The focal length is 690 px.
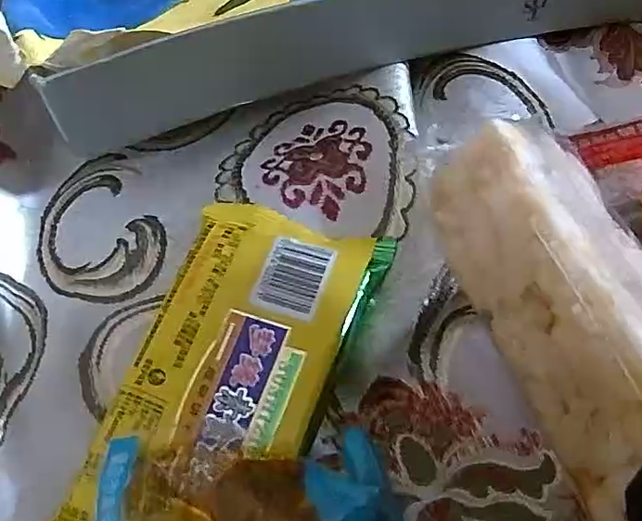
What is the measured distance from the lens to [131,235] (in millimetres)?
211

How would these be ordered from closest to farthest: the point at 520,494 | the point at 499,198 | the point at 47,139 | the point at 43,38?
the point at 499,198
the point at 520,494
the point at 43,38
the point at 47,139

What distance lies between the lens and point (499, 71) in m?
0.231

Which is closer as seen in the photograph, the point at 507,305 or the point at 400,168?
the point at 507,305

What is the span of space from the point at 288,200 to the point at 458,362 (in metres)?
0.069

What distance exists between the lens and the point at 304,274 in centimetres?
18.2

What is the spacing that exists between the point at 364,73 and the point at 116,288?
110 mm

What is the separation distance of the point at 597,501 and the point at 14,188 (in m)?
0.204

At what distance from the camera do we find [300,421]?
0.523 feet

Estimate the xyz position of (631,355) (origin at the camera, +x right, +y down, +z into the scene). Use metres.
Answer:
(0.052, 0.014, 0.106)

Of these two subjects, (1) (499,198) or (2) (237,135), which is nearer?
(1) (499,198)

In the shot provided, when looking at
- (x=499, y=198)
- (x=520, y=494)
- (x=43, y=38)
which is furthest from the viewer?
(x=43, y=38)

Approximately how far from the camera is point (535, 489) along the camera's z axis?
15.7 cm

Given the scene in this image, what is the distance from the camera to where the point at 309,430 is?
0.529ft

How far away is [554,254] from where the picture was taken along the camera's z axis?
0.376 feet

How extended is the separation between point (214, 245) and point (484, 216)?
0.285 feet

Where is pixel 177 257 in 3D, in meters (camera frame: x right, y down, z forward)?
(-0.042, -0.002, 0.200)

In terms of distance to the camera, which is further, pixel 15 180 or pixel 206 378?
pixel 15 180

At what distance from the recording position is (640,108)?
233 mm

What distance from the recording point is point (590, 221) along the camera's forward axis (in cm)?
12.0

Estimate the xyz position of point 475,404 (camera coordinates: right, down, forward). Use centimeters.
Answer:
(4.1, 3.7, 17.5)

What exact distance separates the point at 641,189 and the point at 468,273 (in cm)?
7.7

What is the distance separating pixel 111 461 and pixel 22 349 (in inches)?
2.30
